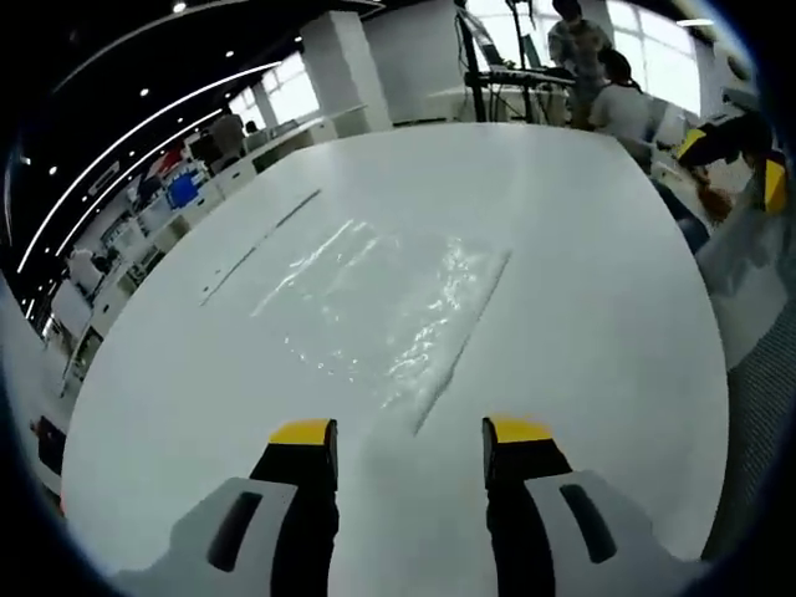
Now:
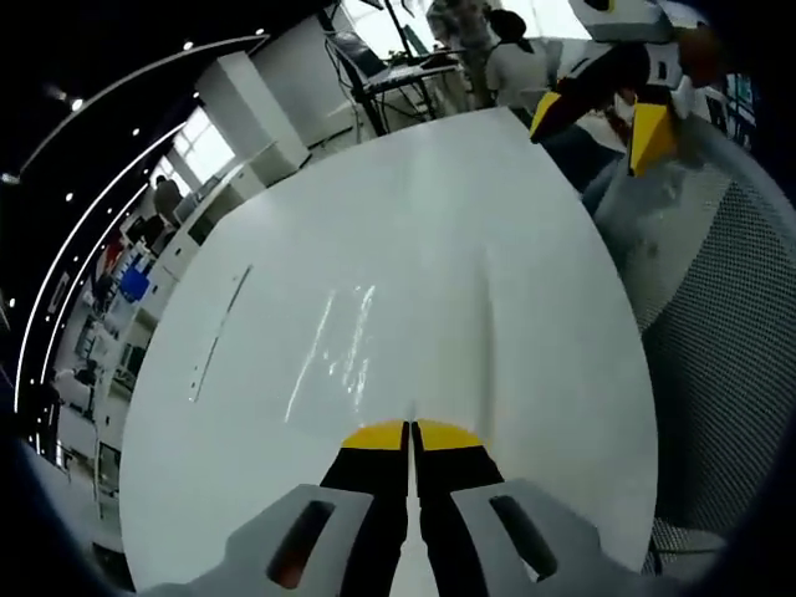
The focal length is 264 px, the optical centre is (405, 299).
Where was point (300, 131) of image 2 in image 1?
[390, 106]
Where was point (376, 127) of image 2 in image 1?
[478, 116]
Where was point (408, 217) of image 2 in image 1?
[514, 189]
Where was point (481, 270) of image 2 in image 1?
[591, 258]
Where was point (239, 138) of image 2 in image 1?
[328, 93]
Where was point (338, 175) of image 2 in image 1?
[436, 140]
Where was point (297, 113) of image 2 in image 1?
[393, 88]
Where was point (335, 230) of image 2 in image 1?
[427, 179]
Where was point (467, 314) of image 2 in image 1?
[575, 293]
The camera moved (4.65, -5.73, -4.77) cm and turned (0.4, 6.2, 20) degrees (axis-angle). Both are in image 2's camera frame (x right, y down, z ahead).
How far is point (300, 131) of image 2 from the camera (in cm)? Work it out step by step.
Same point in image 1: (390, 106)
Lens distortion: too large to triangulate
Depth by eye ~ 387.8 cm
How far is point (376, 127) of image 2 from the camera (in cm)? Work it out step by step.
Same point in image 1: (478, 116)
Lens distortion: too large to triangulate
Depth by eye ~ 83.6 cm
